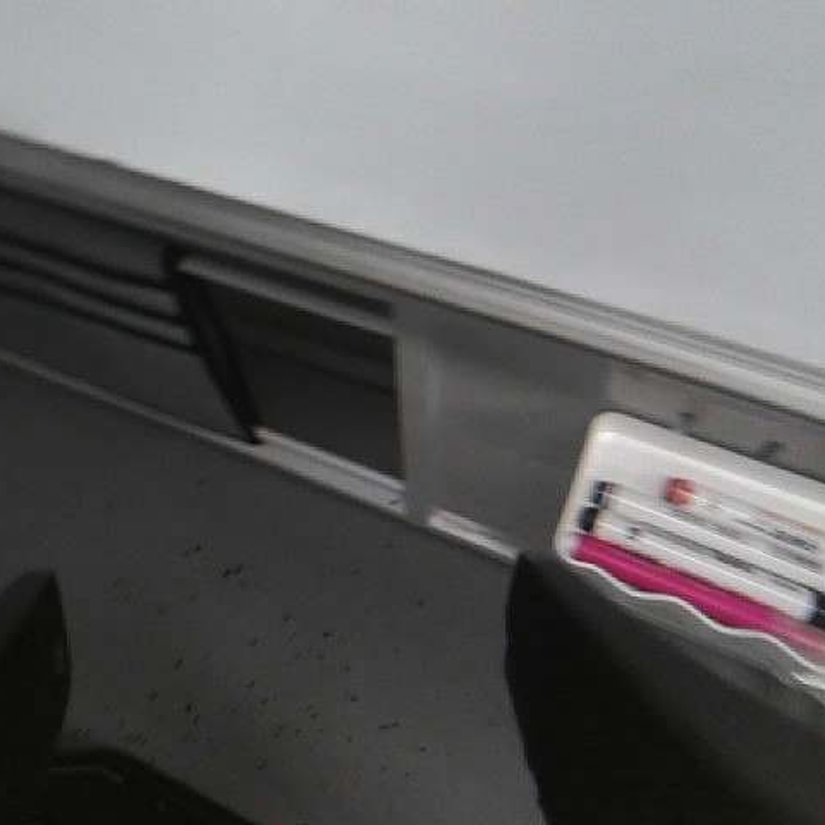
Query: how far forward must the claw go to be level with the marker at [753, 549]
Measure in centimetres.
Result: 25.7
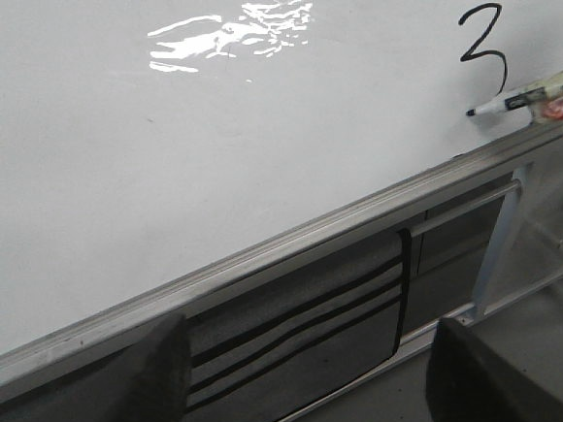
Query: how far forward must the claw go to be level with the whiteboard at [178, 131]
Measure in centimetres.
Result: 20.2
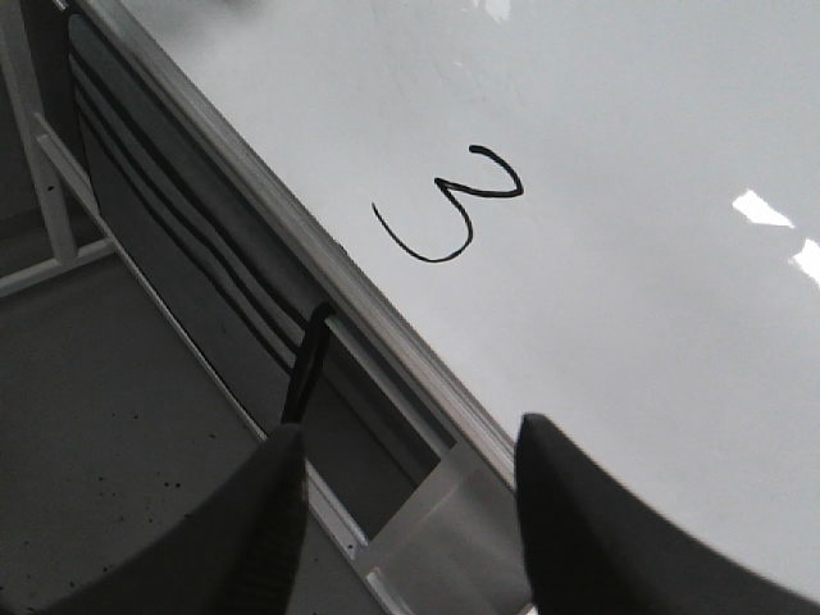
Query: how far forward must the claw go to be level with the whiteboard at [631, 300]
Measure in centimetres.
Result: 17.5
